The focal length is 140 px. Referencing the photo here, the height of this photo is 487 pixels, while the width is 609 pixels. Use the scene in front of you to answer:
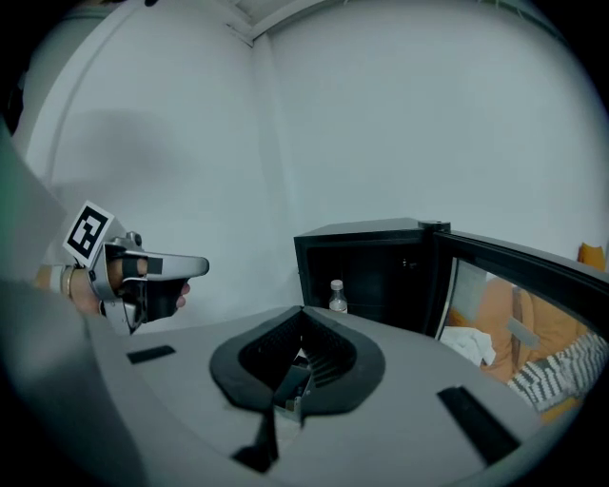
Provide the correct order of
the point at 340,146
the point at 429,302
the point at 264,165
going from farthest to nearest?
the point at 264,165, the point at 340,146, the point at 429,302

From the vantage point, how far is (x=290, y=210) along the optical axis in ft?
2.430

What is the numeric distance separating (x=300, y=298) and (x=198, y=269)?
0.738 metres

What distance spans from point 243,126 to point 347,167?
2.038 feet

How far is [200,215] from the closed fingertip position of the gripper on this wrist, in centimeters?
56.7

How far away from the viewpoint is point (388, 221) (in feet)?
1.647

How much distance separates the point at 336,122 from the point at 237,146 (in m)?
0.509

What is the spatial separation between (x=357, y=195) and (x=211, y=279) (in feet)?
2.370

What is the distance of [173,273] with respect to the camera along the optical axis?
0.129 metres

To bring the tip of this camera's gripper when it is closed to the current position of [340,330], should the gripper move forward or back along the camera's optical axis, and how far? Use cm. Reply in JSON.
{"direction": "back", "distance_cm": 3.5}

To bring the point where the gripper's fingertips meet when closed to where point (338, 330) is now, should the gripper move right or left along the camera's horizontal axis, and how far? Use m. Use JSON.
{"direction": "right", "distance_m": 0.026}

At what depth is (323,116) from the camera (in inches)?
23.45

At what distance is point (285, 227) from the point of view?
0.767 m

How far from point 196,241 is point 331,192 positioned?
62.1 centimetres

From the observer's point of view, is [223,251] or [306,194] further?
[306,194]

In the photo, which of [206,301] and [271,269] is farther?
[271,269]

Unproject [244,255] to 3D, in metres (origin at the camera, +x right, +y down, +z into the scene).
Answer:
(-0.289, 0.078, 0.652)

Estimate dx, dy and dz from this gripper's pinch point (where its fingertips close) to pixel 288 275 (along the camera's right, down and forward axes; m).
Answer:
(-0.085, 0.158, 0.710)

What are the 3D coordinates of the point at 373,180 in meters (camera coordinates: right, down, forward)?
(0.305, -0.261, 0.576)

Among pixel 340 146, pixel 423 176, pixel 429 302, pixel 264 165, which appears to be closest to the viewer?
pixel 429 302

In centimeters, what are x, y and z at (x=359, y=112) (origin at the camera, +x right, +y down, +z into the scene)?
(25.6, -59.3, 52.0)

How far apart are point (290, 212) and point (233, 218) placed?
0.937 ft

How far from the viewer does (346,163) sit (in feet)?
1.996

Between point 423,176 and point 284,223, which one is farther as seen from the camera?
point 284,223

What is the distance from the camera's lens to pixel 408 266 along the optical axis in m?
0.331

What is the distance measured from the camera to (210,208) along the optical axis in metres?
0.520

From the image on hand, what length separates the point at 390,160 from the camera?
0.522 meters
